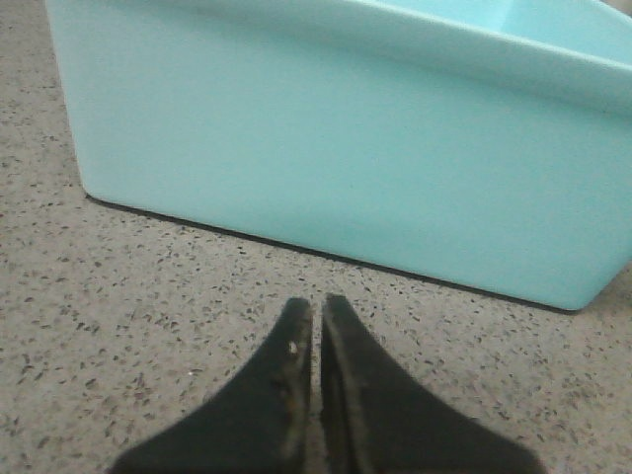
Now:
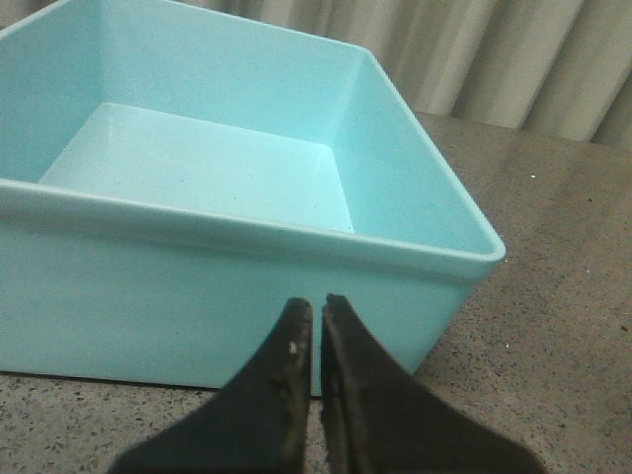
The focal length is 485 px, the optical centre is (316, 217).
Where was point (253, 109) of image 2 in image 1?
hidden
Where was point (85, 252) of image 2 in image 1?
[277, 62]
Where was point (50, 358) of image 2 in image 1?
[219, 203]
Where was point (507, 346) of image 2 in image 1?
out of view
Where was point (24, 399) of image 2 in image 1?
[190, 243]
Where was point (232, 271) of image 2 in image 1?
[432, 100]
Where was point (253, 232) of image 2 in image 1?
[469, 42]
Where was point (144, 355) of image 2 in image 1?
[313, 209]
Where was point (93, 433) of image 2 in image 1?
[257, 282]
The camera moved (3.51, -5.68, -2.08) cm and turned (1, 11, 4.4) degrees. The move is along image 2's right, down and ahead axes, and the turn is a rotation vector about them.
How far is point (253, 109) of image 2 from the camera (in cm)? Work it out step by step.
Match in image 1: hidden, so can't triangulate
Depth by eye ≈ 45.4 cm
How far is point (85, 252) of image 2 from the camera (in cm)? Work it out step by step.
Match in image 1: (277, 62)
Lens distortion: small
Without the rotation = (277, 62) rotated by (-1, -11, -4.4) degrees = (169, 73)
Parallax in y = 73 − 252 = -179 px
Pixels from centre = 73 − 217 = -144 px
Depth = (focal length × move down − pixels from centre × move ahead) / parallax = (485 × (-5.68) − (-144) × (-2.08)) / (-179) = (-2754.8 − 299.52) / (-179) = -3054.32 / (-179) = 17.1 cm
